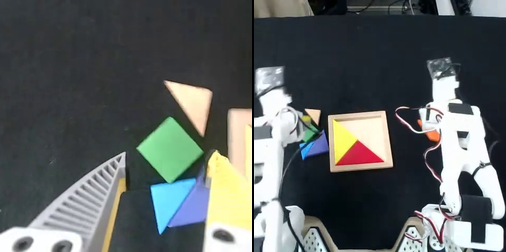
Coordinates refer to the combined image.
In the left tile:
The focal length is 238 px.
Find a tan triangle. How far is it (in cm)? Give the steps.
Position in the image: (192, 102)
Endpoints: (182, 109), (209, 90)
Apparent size = sqrt((209 - 182)**2 + (109 - 90)**2) = 33 px
Physical size ~ 2.5 cm
Distance = focal length * physical size / apparent size = 238 * 2.5 / 33 = 18.0 cm
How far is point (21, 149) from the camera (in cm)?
18.2
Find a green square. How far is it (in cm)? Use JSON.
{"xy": [170, 149], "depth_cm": 17.6}
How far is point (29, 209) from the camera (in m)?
0.180
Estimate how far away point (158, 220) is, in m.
0.178
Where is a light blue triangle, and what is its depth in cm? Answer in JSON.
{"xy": [167, 201], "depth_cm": 17.7}
